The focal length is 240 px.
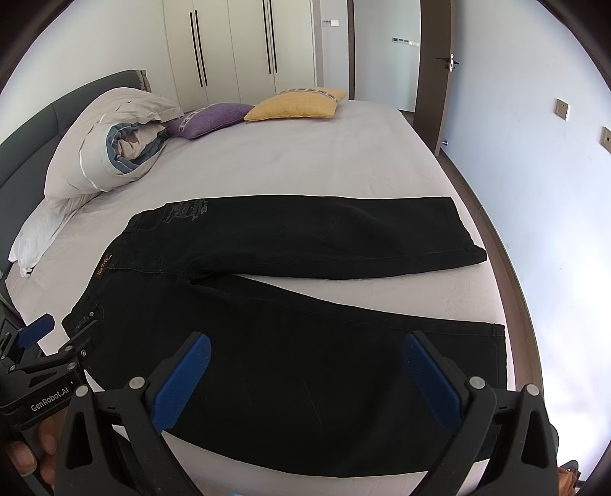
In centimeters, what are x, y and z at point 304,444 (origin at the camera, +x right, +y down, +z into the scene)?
(-0.3, 17.5, 18.5)

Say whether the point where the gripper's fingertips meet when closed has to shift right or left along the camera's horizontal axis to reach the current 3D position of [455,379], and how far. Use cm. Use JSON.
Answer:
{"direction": "right", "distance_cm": 5.7}

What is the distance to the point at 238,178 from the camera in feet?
1.870

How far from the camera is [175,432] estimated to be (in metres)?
0.191

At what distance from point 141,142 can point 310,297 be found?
0.932 metres

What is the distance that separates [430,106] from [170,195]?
2.200 meters

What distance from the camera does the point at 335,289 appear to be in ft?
1.012

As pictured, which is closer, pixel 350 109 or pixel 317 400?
pixel 317 400

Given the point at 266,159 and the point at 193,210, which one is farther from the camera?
the point at 266,159

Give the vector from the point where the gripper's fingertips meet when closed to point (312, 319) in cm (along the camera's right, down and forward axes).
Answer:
(0.5, 2.6, 14.9)

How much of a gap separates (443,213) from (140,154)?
102.3 cm

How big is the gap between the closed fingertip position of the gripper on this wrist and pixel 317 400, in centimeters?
13.3

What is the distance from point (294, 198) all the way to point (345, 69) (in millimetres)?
2411

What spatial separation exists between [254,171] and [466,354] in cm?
60.4

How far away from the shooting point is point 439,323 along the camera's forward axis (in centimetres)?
25.8

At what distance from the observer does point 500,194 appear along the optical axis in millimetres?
991

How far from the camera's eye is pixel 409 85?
2181mm

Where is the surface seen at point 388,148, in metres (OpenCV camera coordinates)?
(0.243, -0.355, 0.617)

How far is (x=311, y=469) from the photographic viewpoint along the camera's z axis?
167 millimetres

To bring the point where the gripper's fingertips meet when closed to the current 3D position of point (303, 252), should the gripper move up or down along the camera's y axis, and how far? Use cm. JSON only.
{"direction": "up", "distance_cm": 5.7}

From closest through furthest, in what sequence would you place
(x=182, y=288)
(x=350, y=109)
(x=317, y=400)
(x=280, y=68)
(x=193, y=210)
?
(x=317, y=400) → (x=182, y=288) → (x=193, y=210) → (x=350, y=109) → (x=280, y=68)

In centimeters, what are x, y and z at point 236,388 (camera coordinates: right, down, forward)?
(-7.8, 13.3, 22.7)

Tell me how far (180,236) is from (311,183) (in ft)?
0.986

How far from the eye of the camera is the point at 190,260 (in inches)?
13.42

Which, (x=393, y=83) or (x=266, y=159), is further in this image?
(x=393, y=83)

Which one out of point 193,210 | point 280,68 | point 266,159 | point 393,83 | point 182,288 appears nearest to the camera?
point 182,288

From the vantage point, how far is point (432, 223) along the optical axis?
0.360m
